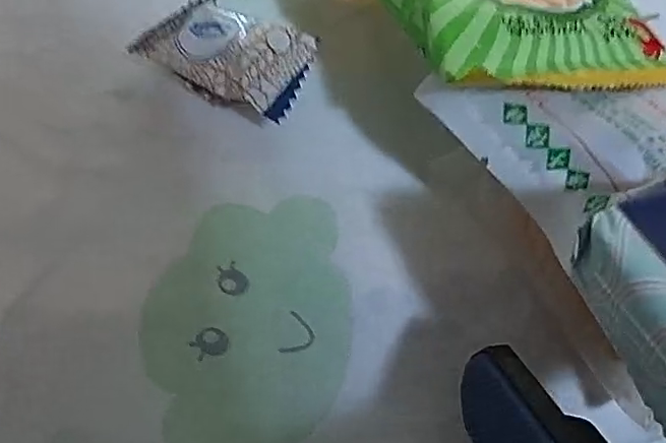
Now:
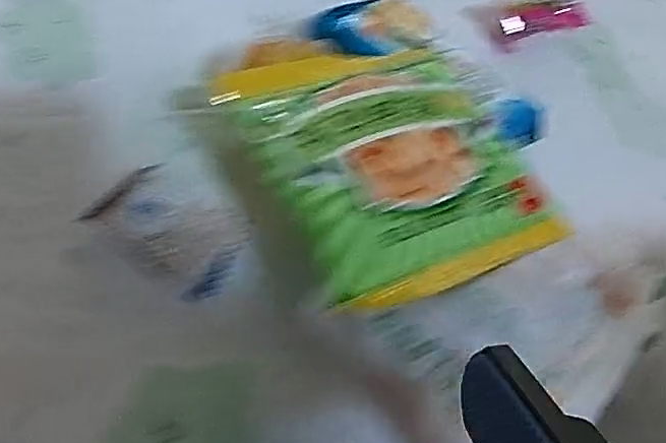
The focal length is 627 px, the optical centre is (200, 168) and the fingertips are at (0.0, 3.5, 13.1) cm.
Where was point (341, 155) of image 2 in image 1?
out of view
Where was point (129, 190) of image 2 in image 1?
[186, 16]
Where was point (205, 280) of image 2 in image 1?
[277, 102]
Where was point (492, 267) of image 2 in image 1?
[625, 86]
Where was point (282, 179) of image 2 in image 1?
out of view
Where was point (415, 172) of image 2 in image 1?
out of view
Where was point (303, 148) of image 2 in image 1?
out of view
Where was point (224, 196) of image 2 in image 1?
[292, 26]
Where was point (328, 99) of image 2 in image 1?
out of view
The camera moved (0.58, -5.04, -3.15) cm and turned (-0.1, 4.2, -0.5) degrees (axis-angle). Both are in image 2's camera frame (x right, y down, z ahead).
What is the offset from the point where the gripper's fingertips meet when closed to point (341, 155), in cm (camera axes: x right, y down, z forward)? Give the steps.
Same point in image 1: out of view, so can't triangulate
Estimated depth ≈ 17.4 cm
Right of the camera = (x - centre x) × depth / focal length = (341 - 200) × 17.4 / 627 = 3.9 cm
Down from the camera = (y - centre y) × depth / focal length = (155 - 168) × 17.4 / 627 = -0.4 cm
From the fingertips = (right, down, depth) - fingertips = (3.9, -0.4, 17.4) - (0.0, 3.5, 13.1) = (3.9, -3.9, 4.3) cm
Would closing now pinch that exact spot? no
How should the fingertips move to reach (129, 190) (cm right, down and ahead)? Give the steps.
Same point in image 1: (186, 16)
Lens distortion: small
Without the rotation = (186, 16) rotated by (0.1, -4.2, 0.5) degrees = (141, 14)
Shift in y = 14 - 190 = -176 px
Pixels from centre = 14 - 168 = -154 px
Depth = (focal length × move down - pixels from centre × move ahead) / shift = (627 × (-5.04) - (-154) × (-3.15)) / (-176) = (-3160.08 - 485.1) / (-176) = -3645.18 / (-176) = 20.7 cm
Right of the camera = (x - centre x) × depth / focal length = (129 - 200) × 20.7 / 627 = -2.3 cm
Down from the camera = (y - centre y) × depth / focal length = (190 - 168) × 20.7 / 627 = 0.7 cm
From the fingertips = (right, down, depth) - fingertips = (-2.3, 0.7, 20.7) - (0.0, 3.5, 13.1) = (-2.3, -2.8, 7.6) cm
Would closing now pinch that exact spot? no
